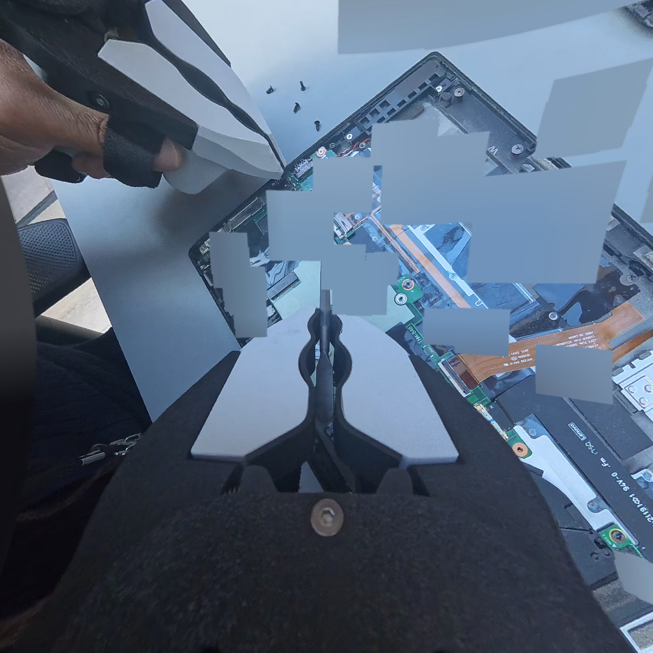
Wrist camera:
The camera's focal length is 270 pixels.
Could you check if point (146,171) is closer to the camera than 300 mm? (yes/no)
yes

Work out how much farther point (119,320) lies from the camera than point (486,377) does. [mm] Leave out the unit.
77

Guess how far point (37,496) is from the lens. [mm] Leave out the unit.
177

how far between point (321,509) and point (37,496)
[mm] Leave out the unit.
237

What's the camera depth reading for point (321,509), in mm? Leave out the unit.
52

